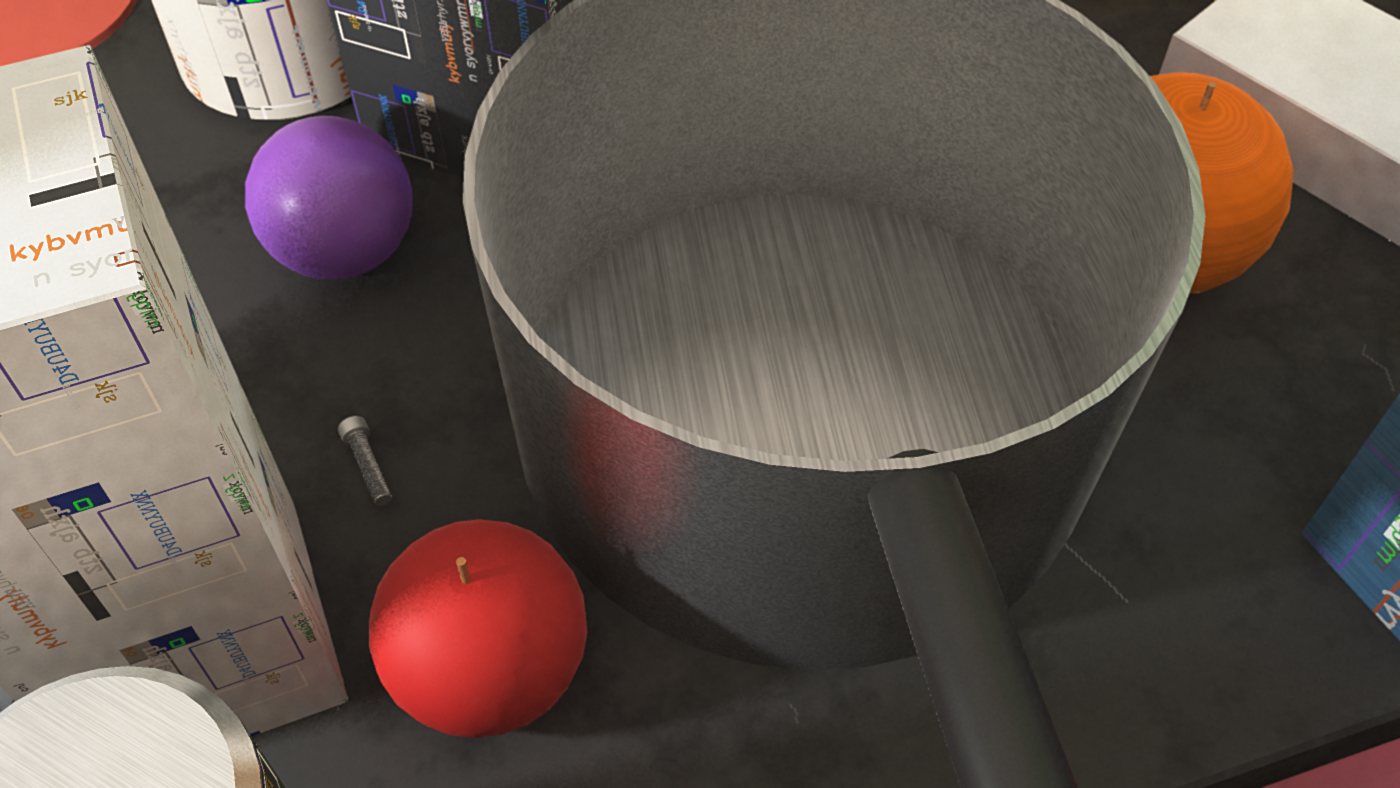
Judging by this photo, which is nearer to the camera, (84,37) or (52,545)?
(52,545)

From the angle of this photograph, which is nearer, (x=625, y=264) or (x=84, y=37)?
(x=625, y=264)

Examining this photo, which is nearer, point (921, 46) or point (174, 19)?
point (921, 46)

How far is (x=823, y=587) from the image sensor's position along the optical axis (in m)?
0.373

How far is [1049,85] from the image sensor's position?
440 millimetres

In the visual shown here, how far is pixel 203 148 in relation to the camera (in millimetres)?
545

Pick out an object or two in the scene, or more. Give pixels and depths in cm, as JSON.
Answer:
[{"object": "bolt", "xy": [365, 457], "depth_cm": 45.4}, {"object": "ball", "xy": [328, 197], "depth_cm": 46.4}]

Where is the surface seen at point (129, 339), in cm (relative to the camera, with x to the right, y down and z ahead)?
(-10.9, -1.0, 26.7)

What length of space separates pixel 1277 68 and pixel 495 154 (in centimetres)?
30.6

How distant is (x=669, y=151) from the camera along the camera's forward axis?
0.493 m

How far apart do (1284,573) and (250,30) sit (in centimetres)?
40.2

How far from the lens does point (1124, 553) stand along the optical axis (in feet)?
1.452

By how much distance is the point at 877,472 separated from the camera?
32.5cm

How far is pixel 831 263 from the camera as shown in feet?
1.664

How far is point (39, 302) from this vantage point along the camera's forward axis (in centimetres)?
25.6

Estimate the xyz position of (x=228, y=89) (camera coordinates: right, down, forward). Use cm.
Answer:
(-18.0, -11.7, 53.6)

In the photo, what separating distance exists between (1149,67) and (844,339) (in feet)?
0.649

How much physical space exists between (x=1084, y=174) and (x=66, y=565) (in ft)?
1.027
